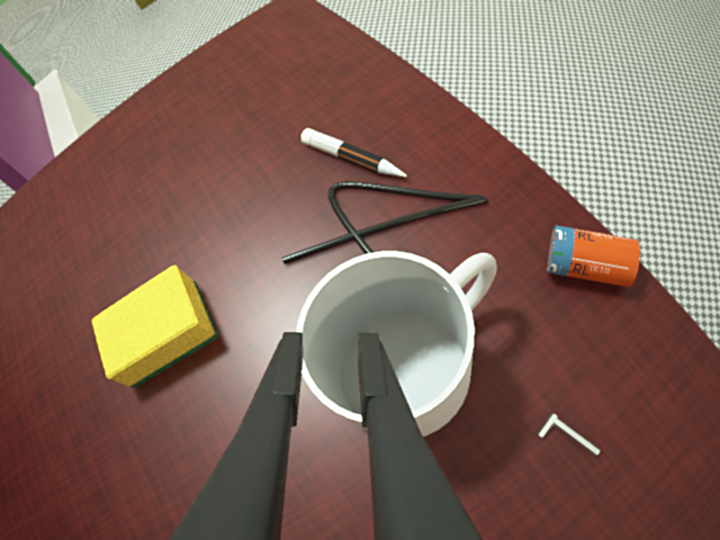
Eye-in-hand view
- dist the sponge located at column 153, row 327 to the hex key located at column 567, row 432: 29.6 centimeters
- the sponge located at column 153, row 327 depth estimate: 34.0 centimeters
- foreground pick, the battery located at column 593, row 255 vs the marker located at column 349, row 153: the battery
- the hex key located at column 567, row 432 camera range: 28.6 centimeters
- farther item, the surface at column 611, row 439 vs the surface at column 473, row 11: the surface at column 473, row 11
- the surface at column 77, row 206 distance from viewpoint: 46.5 centimeters
